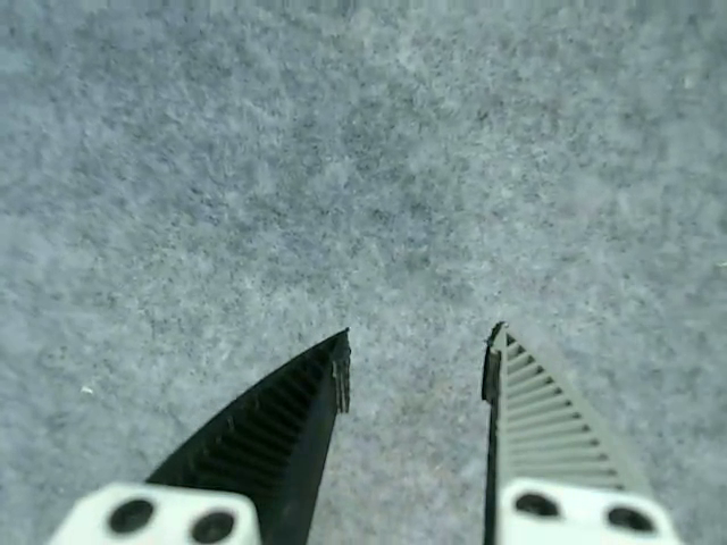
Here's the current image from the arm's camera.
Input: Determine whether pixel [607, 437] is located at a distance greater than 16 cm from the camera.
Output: no
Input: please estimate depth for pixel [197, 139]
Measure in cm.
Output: Around 13.0 cm.
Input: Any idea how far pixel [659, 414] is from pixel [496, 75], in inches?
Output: Around 4.2 in, point to point.
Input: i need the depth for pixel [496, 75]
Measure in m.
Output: Roughly 0.129 m.
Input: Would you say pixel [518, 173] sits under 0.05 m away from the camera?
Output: no
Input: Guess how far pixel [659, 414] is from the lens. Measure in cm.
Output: I'd estimate 14.8 cm.
